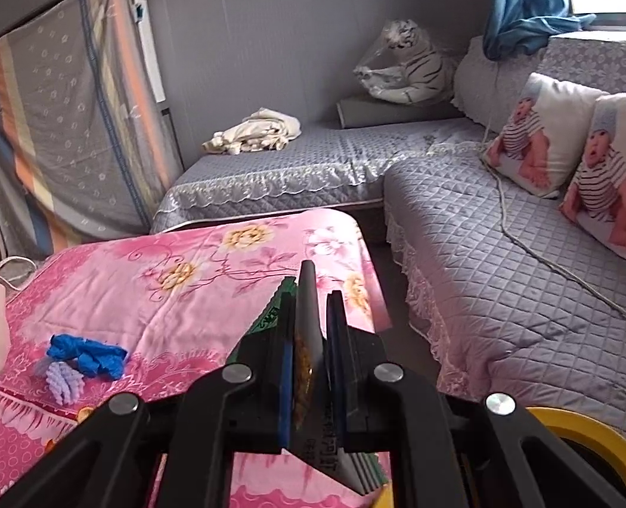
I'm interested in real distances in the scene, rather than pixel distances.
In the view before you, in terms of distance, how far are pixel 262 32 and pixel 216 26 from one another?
0.30 meters

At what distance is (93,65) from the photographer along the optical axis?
155.8cm

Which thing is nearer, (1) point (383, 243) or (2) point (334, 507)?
(2) point (334, 507)

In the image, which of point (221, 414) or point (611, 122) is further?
point (611, 122)

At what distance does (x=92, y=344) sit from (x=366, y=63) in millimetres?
1928

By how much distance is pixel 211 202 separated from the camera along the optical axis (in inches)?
57.52

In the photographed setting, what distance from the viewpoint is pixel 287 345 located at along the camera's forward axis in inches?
3.72

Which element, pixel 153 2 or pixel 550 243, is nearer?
pixel 550 243

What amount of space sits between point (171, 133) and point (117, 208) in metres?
0.57

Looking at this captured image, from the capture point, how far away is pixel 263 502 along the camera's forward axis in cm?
23.6

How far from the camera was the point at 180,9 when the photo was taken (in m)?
1.85

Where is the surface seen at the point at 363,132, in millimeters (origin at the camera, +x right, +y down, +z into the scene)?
(269, -633, 1833)

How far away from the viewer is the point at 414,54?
1790 mm

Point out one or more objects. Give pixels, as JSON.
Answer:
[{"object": "yellow bin", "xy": [604, 429]}]

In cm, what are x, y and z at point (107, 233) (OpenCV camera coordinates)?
(-128.5, -9.5, 204.1)

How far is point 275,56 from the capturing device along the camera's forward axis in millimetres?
2022

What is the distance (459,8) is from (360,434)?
2.53 m

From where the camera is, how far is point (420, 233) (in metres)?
0.88
